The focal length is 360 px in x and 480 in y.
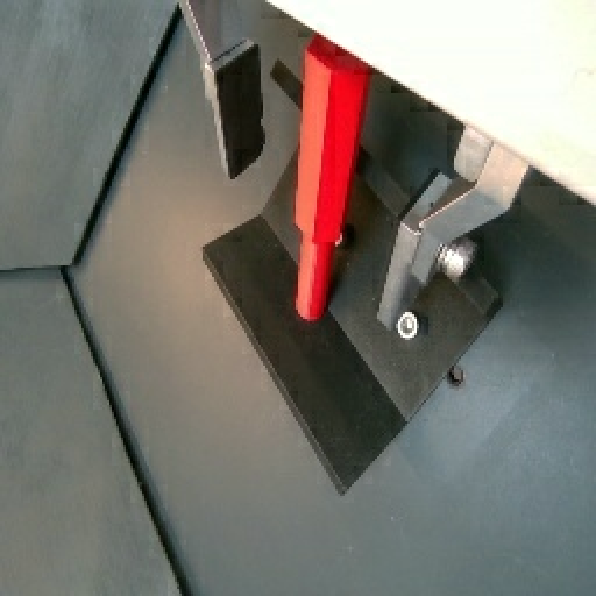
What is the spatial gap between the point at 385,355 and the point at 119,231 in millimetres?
238

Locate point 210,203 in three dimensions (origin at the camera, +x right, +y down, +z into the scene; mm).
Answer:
(-55, -48, 250)

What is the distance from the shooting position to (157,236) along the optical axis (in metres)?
0.278

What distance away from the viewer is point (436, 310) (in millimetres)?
164

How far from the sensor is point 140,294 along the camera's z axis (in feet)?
0.939

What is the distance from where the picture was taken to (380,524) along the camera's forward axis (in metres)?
0.179

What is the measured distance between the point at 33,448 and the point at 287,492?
20.4 centimetres

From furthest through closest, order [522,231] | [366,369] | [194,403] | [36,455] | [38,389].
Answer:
[38,389]
[36,455]
[194,403]
[366,369]
[522,231]

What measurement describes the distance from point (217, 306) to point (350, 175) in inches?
5.39

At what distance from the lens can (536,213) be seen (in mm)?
151

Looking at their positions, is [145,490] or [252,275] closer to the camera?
[252,275]

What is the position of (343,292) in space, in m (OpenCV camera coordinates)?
(0.027, -0.002, 0.188)

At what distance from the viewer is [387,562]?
0.580 ft

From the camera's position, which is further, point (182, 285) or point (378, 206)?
point (182, 285)

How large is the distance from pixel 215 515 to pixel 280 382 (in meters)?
0.111

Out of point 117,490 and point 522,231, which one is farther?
point 117,490

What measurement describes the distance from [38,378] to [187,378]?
5.61 inches

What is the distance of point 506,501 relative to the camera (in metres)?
0.152

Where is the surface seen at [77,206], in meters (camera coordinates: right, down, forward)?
(-0.186, -0.060, 0.314)

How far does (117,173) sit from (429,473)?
293mm

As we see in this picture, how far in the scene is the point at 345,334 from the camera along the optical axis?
18.6 cm

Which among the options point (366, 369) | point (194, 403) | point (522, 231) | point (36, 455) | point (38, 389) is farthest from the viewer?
point (38, 389)

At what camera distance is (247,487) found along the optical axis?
0.223 m
